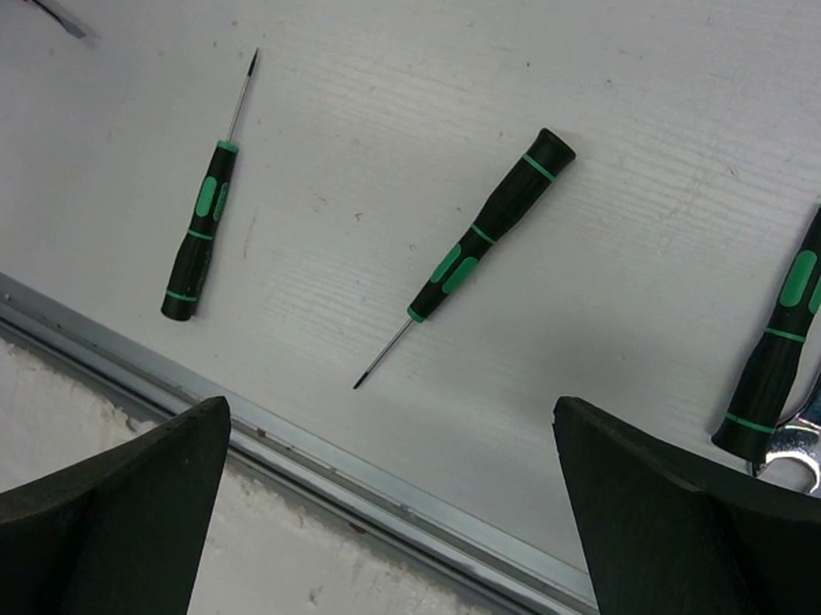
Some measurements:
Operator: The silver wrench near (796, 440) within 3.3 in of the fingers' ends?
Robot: No
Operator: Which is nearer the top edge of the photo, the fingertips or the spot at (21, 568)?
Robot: The fingertips are closer to the top edge than the spot at (21, 568).
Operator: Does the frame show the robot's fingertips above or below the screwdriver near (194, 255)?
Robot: In the frame, the robot's fingertips are below the screwdriver near (194, 255).
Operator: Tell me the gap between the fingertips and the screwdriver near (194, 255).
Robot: 183 mm in a straight line.
